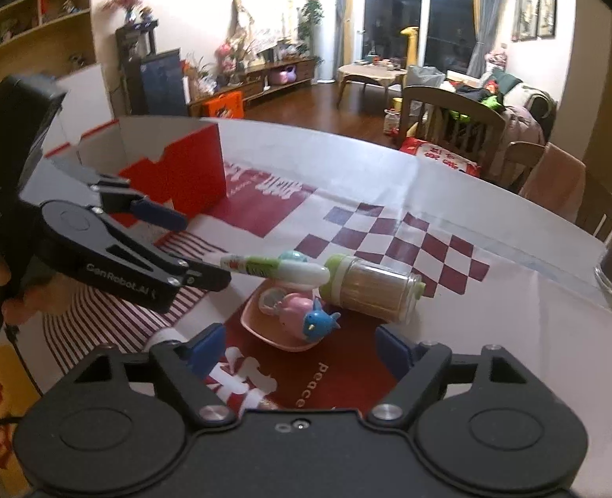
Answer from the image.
Question: What's the range from the camera to pixel (131, 305)?
Answer: 25.2 centimeters

Question: am i right that pixel (165, 139) is further from camera than pixel (195, 83)
(Y/N)
Answer: N

Question: Is the gap between the camera and pixel (177, 28) smaller than 350 centimeters? (Y/N)
Answer: Y

